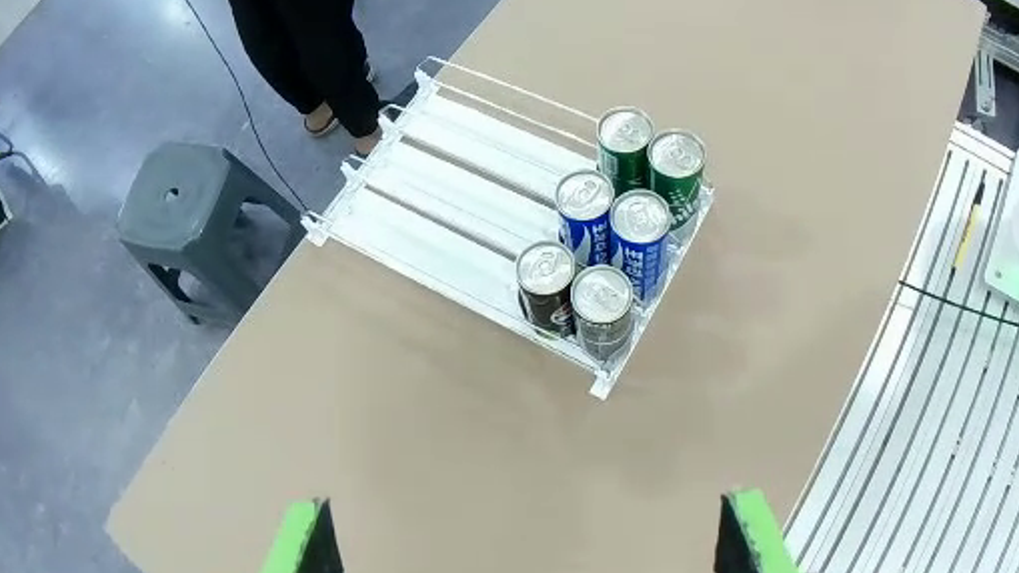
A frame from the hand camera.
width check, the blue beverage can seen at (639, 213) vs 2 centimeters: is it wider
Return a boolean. true
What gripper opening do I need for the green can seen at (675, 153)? 4.5 centimeters
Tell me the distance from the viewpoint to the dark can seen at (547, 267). 61.0 centimeters
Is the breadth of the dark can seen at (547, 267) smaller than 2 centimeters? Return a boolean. false
